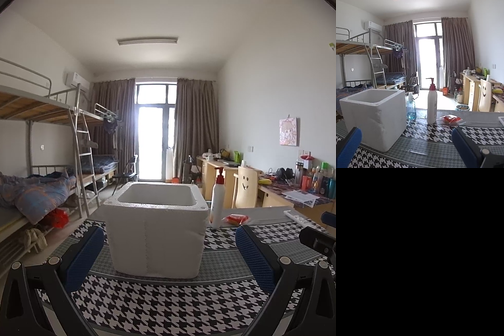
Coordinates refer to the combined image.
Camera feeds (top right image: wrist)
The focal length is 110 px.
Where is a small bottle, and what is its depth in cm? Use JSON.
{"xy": [411, 108], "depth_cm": 51.5}
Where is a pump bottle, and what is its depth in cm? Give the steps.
Position in the image: (431, 106)
Opposite edges: (431, 124), (433, 78)
Size in the image = sqrt((433 - 431)^2 + (124 - 78)^2) = 46 px
True size: about 19.9 cm
Depth = focal length * true size / size in the image = 110 * 19.9 / 46 = 47.6 cm
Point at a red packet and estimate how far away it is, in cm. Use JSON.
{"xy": [451, 119], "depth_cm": 44.1}
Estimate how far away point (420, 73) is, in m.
4.06
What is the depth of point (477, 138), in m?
0.32
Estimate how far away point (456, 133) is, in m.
0.09
